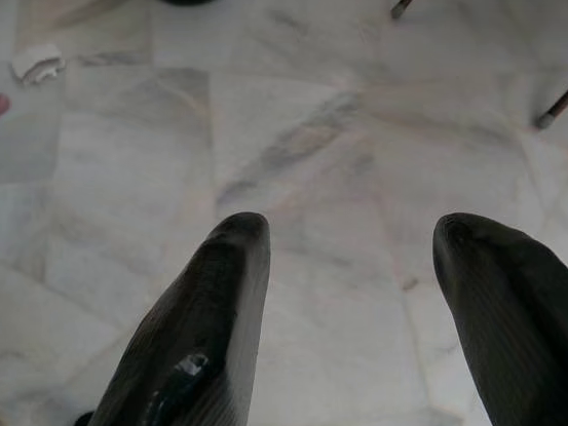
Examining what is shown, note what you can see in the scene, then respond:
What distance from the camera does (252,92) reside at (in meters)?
0.90

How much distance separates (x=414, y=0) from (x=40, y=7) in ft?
2.88

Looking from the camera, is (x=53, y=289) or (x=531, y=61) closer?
(x=53, y=289)

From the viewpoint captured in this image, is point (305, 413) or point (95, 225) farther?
point (95, 225)

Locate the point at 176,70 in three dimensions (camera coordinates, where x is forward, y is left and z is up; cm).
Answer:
(92.2, 23.8, 31.4)

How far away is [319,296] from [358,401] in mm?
183

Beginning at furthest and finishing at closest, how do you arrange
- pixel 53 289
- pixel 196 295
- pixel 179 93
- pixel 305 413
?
pixel 179 93
pixel 53 289
pixel 305 413
pixel 196 295

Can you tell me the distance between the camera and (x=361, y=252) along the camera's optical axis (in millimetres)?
775

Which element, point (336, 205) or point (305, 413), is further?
point (336, 205)

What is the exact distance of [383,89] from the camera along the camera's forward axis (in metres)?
0.90

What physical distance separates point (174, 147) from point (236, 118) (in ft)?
0.47

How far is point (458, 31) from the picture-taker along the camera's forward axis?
0.94 meters

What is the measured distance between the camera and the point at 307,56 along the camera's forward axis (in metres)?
0.93

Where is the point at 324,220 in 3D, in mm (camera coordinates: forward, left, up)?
(802, -76, -14)

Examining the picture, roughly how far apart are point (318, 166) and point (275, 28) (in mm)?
357

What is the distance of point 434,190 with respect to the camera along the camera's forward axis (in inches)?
32.55

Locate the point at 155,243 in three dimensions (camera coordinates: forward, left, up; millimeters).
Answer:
(796, 245, -59)

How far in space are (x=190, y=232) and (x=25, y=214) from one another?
344 mm

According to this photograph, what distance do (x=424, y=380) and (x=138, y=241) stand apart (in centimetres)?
57.0

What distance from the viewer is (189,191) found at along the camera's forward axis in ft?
2.73

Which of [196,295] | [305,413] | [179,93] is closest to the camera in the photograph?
[196,295]

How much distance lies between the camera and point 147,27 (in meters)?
0.96

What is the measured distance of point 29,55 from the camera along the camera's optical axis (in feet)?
3.03
